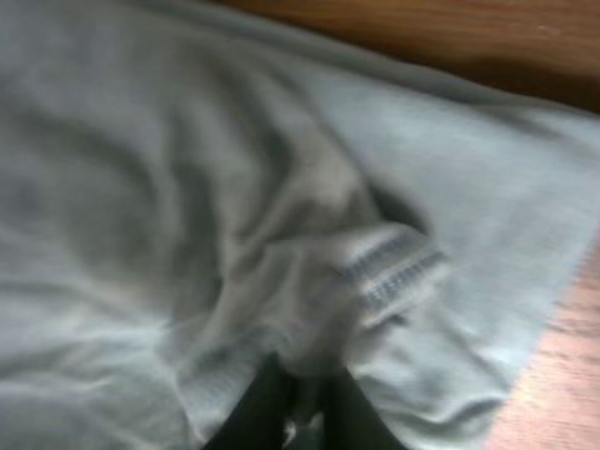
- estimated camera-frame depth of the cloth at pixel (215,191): 0.12m
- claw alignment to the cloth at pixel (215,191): 0.03m to the left / 0.03m up
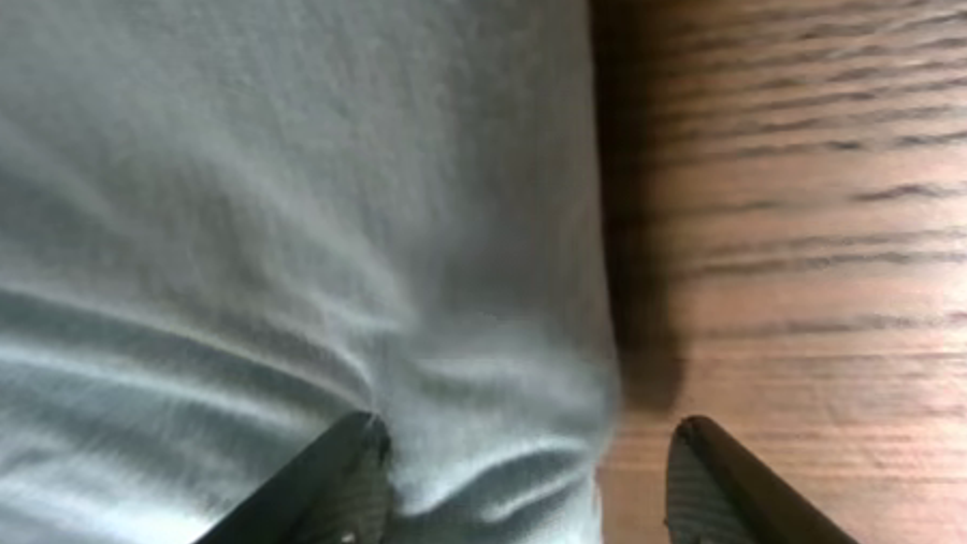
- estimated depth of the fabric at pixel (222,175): 0.08m
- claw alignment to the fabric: 0.03m to the left / 0.04m up
